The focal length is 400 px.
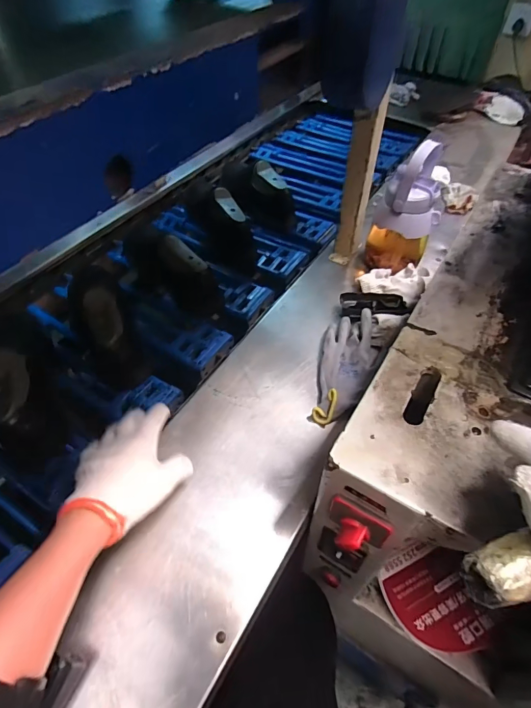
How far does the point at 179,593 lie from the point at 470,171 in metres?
1.17

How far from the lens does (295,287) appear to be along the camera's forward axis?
75.6 cm

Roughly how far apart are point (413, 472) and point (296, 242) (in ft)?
2.17

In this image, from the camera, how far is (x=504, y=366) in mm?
444

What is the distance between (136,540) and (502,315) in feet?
1.70

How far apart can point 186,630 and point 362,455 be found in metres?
0.26

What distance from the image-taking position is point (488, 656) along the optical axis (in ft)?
1.93

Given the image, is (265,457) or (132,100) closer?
(132,100)

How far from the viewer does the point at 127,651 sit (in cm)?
40.7

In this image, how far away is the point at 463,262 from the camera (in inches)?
22.58

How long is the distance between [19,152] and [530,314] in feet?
1.79

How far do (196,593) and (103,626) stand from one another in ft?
0.32

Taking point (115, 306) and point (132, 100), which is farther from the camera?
point (115, 306)

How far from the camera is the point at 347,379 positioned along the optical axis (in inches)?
24.47

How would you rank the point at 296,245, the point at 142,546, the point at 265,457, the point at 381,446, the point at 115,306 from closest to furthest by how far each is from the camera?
1. the point at 381,446
2. the point at 142,546
3. the point at 265,457
4. the point at 115,306
5. the point at 296,245

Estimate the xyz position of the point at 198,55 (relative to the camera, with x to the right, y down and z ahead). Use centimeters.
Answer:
(-5.2, -23.5, 31.7)

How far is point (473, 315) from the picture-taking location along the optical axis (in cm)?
49.9

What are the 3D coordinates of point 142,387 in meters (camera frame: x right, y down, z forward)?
(-0.195, 0.054, 0.636)

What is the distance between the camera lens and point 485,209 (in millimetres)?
663

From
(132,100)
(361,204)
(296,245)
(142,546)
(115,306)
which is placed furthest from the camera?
(296,245)

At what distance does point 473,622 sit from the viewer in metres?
0.57

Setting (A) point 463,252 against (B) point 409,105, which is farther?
(B) point 409,105

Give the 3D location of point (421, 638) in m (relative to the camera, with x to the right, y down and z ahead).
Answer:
(0.216, 0.393, 0.555)
